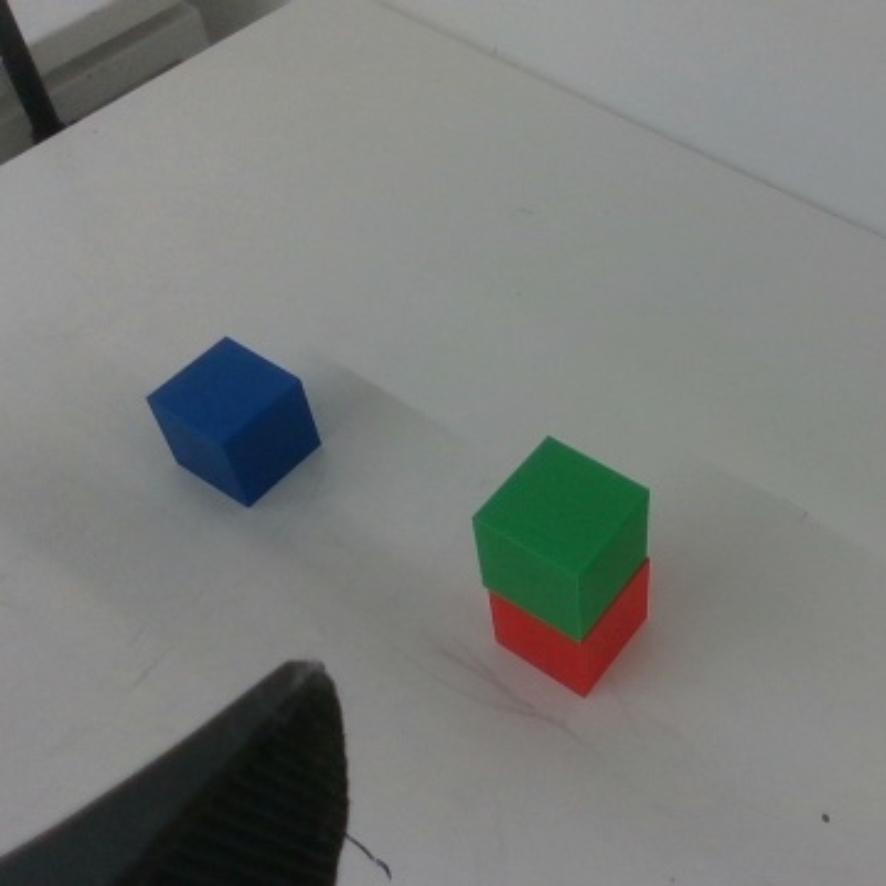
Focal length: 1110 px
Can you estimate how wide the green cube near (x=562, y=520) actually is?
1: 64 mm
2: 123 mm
1
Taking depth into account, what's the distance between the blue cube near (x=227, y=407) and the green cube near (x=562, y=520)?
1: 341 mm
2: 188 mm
2
